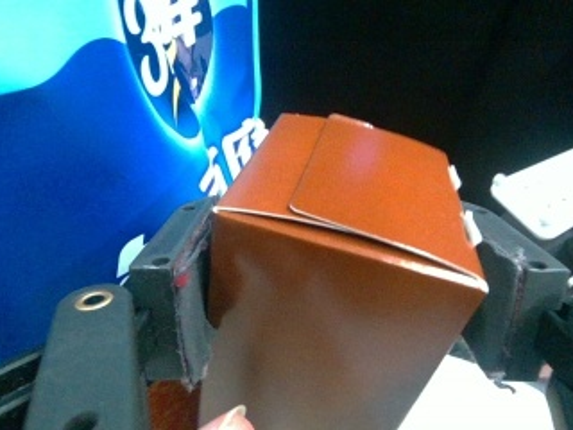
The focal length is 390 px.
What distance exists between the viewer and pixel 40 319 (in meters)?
0.067

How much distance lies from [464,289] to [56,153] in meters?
0.081

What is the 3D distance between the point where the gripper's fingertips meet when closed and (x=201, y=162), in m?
0.052

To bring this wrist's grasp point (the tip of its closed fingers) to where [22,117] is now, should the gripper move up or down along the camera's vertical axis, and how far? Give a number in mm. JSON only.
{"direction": "up", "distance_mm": 24}

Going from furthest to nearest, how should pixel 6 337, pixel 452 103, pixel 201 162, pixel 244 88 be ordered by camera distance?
pixel 452 103
pixel 244 88
pixel 201 162
pixel 6 337

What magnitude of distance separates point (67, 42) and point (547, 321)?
0.340 feet

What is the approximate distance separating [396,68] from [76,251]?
0.959 meters

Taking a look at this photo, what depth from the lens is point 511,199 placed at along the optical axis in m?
0.212

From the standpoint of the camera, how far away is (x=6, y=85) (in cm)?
6.2

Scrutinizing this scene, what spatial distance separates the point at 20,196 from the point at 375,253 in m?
0.065

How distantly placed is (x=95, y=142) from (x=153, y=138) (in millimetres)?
21

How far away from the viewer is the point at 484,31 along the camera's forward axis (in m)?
0.856

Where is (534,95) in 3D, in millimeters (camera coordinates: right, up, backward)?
(568, 273, -873)

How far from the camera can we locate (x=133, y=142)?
0.094 m

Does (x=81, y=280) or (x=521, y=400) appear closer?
(x=81, y=280)

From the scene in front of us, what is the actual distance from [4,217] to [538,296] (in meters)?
0.097

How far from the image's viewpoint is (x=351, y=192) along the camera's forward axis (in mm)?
87

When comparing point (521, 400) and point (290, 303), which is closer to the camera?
point (290, 303)

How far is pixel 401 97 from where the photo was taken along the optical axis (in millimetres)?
946

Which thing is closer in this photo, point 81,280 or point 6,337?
point 6,337

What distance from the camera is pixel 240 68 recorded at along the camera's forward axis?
167 millimetres

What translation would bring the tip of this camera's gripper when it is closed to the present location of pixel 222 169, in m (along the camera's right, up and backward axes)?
(-0.037, 0.026, -0.045)

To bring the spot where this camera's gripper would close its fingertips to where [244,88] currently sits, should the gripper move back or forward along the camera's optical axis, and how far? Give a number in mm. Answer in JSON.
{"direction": "forward", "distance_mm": 60}

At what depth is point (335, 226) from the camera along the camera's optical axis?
7.7cm

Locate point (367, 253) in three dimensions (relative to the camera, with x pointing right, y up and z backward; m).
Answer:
(0.016, -0.007, -0.074)

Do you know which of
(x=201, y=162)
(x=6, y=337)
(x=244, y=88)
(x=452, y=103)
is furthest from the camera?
(x=452, y=103)

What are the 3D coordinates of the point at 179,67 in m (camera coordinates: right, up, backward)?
(-0.033, 0.046, -0.120)
